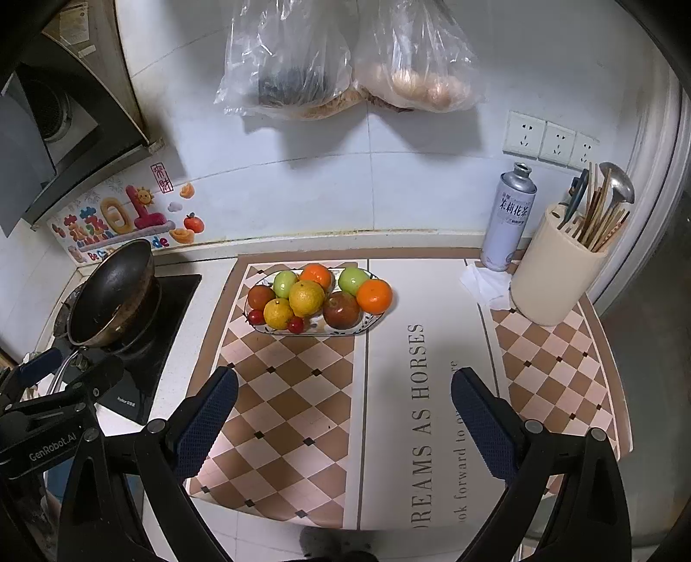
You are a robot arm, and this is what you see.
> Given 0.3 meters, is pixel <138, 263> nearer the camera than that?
no
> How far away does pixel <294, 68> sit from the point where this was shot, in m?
0.245
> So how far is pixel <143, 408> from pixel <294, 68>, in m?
0.647
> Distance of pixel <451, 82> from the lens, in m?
0.250
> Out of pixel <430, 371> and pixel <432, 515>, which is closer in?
pixel <432, 515>
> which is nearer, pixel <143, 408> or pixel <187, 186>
pixel <143, 408>
